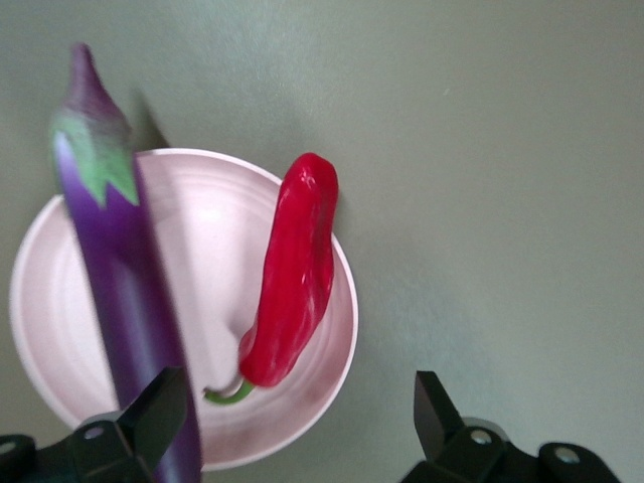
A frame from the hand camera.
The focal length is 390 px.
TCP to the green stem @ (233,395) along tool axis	8.8 centimeters.
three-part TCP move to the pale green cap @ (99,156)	Left 9.0 centimeters / up 10.1 centimeters / forward 1.7 centimeters.
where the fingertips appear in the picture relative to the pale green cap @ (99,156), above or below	Below.
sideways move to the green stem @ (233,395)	Left 5.0 centimeters.
